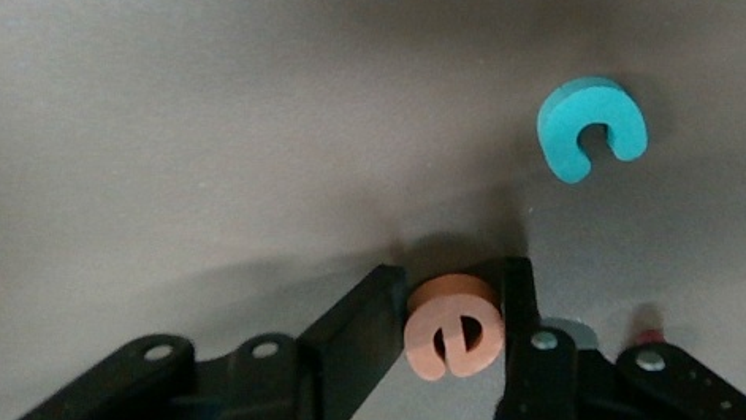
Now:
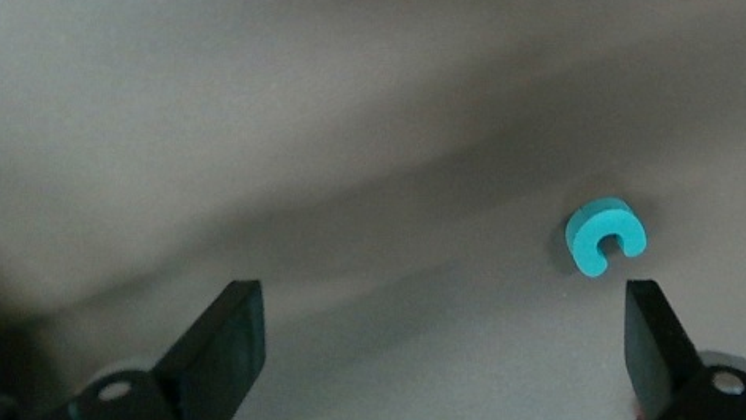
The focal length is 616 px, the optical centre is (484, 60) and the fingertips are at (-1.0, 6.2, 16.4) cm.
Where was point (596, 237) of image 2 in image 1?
[576, 126]
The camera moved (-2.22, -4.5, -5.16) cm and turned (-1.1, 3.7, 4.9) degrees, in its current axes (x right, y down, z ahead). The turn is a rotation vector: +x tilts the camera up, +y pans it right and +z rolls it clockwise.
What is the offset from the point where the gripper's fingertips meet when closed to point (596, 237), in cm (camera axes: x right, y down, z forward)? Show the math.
Match in image 1: (576, 126)
Lens distortion: small
Corrected for the turn = (576, 126) rotated by (1.1, -3.7, -4.9) degrees = (540, 107)
Parallax in y = 107 - 237 = -130 px
Pixels from centre = 107 - 60 = 47 px
Depth = (focal length · move down - pixels from centre · move ahead) / parallax = (616 · (-4.5) - 47 · (-5.16)) / (-130) = (-2772 - (-242.52)) / (-130) = -2529.48 / (-130) = 19.5 cm
Right of the camera = (x - centre x) · depth / focal length = (596 - 484) · 19.5 / 616 = 3.5 cm
Down from the camera = (y - centre y) · depth / focal length = (237 - 60) · 19.5 / 616 = 5.6 cm
From the fingertips = (right, down, depth) - fingertips = (3.5, 5.6, 19.5) - (-1.0, 6.2, 16.4) = (4.5, -0.6, 3.1) cm
Between the fingers? no
